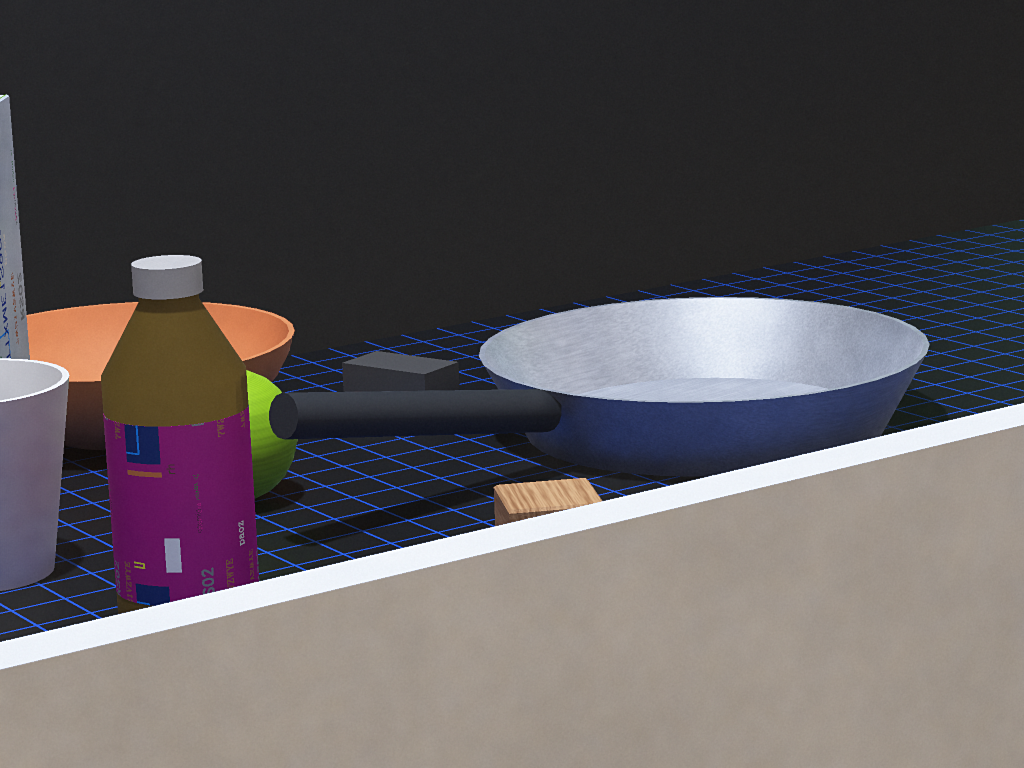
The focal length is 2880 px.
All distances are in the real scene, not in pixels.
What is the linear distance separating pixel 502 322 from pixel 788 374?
0.822 ft

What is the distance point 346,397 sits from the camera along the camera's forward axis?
1.366 m

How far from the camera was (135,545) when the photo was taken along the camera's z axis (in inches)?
48.71

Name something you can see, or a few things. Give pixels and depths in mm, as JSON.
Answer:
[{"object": "pan", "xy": [658, 369], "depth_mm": 1639}]

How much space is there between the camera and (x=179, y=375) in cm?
121.7

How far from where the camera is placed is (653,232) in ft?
7.094

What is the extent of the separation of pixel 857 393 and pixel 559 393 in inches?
5.91

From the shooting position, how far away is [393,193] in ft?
6.644

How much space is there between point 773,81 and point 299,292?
17.20 inches

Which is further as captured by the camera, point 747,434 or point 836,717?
point 747,434

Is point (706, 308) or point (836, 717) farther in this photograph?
point (706, 308)

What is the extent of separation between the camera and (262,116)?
1954 mm

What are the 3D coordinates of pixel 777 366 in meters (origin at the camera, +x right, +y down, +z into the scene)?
(0.150, -0.010, 1.629)

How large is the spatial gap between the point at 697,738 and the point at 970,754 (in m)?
0.119

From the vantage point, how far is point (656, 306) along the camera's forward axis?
165.0 centimetres

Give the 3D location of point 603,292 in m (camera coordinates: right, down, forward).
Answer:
(0.068, -0.068, 2.146)

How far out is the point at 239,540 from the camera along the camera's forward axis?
1245 mm

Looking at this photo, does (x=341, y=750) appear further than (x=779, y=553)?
No
